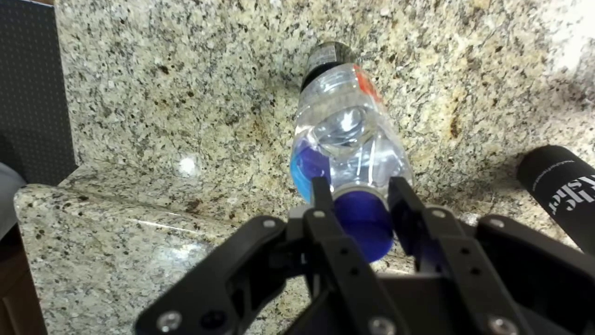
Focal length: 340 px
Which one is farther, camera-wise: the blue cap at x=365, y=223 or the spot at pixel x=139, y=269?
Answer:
The spot at pixel x=139, y=269 is the more distant one.
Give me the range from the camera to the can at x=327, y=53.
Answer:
That's 13.4 inches.
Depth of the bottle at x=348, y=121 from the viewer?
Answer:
That's 7.8 inches.
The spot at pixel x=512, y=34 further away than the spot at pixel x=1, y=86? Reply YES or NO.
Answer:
NO
